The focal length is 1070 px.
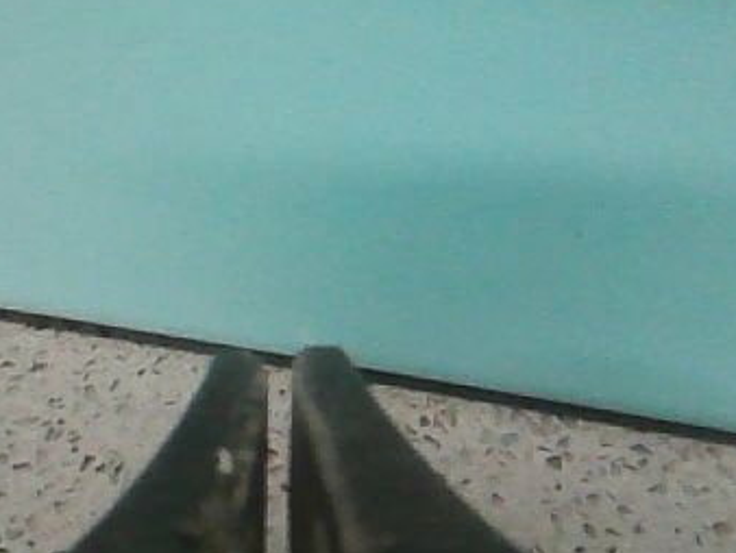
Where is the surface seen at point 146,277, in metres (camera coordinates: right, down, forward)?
(-0.036, 0.000, 0.173)

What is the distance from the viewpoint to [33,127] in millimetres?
154

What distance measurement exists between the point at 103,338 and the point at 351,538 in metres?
0.122

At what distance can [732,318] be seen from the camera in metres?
0.160

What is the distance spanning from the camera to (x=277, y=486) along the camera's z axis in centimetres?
10.6

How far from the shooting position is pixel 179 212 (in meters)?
0.161

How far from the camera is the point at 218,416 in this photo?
9.5 centimetres

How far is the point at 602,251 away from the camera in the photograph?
15.5 centimetres

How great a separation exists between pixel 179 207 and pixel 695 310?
7.6 cm

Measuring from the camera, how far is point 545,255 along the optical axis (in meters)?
0.157

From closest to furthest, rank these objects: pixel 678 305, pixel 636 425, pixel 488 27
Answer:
1. pixel 488 27
2. pixel 678 305
3. pixel 636 425

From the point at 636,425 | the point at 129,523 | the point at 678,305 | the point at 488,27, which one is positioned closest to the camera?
the point at 129,523

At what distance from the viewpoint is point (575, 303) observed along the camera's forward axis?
0.534 feet

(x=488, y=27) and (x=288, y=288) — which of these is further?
(x=288, y=288)

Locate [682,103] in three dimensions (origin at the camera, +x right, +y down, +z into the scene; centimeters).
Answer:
(3.9, -2.2, 13.6)

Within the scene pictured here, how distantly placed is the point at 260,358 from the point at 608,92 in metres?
0.078

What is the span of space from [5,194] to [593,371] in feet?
0.315

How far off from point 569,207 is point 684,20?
31mm

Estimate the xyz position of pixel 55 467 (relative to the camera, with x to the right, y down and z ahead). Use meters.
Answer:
(-0.049, 0.030, 0.168)

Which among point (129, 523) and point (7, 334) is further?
point (7, 334)

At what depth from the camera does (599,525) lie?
0.169 m

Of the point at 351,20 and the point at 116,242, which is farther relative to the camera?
the point at 116,242
